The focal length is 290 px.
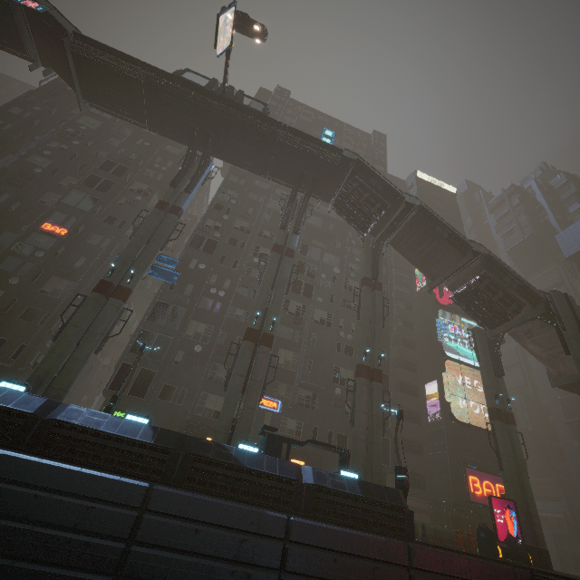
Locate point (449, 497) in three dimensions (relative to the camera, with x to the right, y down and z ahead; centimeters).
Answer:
(1435, 1866, 2602)

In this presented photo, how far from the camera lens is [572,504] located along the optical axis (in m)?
42.3

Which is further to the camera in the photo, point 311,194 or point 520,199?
point 520,199

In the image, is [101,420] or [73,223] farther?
[73,223]

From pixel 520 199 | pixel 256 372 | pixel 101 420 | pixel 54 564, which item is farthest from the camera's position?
pixel 520 199

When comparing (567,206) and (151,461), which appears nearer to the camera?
(151,461)

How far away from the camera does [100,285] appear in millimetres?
19734

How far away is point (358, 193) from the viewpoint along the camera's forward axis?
87.7 feet

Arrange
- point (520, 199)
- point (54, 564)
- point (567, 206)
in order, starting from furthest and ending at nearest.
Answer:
point (520, 199)
point (567, 206)
point (54, 564)

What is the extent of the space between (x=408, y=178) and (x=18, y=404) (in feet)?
210

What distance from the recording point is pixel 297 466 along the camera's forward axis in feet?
48.8

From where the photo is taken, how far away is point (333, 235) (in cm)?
4056

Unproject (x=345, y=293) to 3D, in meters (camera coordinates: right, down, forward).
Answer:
(6.83, 0.39, 35.56)

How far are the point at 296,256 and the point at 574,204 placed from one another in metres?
64.4

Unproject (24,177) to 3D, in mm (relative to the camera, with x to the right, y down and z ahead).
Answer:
(-26054, -11052, 28406)

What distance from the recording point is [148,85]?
24.6 meters

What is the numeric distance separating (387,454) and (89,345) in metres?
24.8

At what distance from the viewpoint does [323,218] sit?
41688 millimetres

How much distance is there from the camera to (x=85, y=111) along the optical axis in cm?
3612

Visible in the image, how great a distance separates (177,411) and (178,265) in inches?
528

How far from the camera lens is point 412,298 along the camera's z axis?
4188cm

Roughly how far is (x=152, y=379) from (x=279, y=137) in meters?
23.1

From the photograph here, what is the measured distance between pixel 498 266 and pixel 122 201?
38508mm
